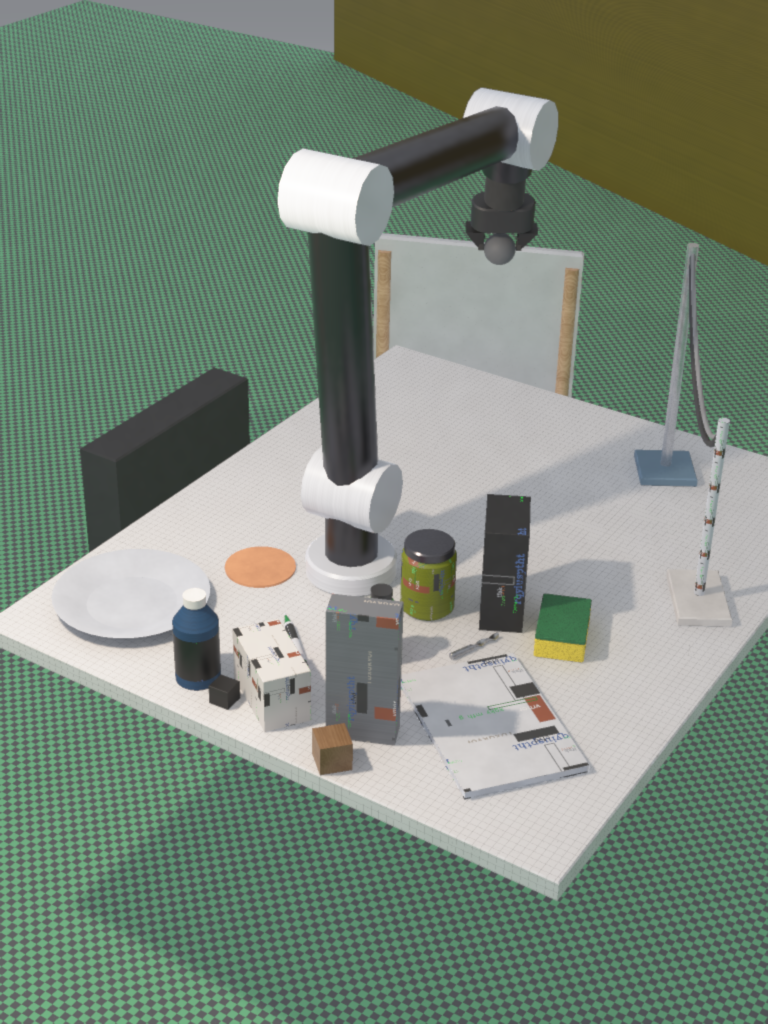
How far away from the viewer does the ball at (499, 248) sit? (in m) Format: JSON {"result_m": 2.61}
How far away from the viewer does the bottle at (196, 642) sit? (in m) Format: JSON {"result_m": 2.17}
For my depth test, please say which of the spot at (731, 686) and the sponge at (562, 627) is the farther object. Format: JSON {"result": "spot at (731, 686)"}
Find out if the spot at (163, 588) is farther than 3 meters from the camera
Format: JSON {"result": false}
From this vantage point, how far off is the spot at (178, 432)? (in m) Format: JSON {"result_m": 3.67}
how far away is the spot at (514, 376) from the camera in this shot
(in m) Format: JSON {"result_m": 3.46}
